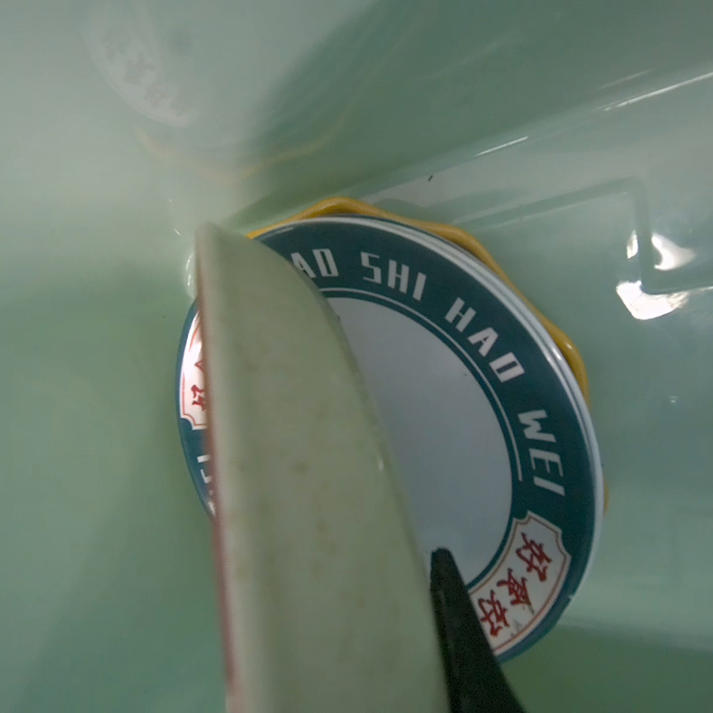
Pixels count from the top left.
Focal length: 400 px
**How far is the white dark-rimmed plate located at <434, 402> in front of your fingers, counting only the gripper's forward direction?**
52 mm

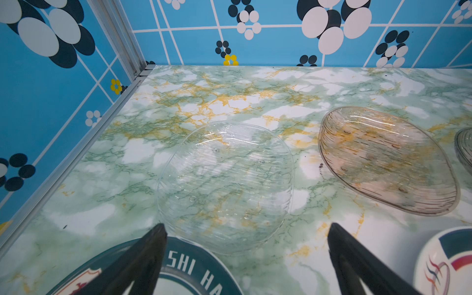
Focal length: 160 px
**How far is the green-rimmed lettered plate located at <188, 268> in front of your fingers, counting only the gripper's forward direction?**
20 mm

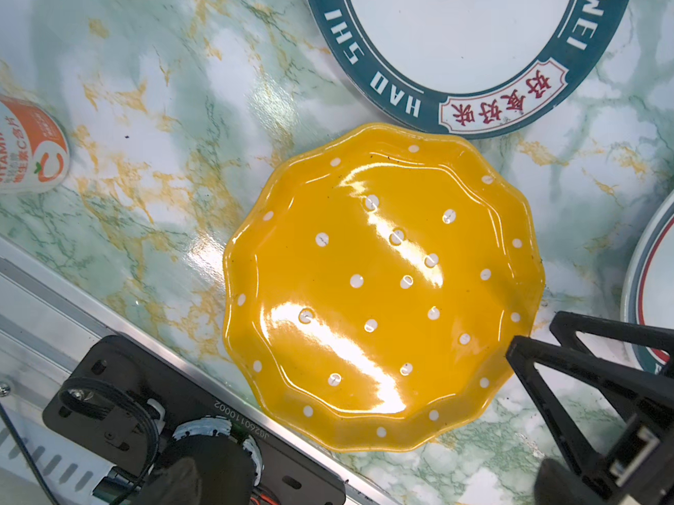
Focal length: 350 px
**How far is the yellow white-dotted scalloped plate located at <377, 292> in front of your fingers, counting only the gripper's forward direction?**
139 mm

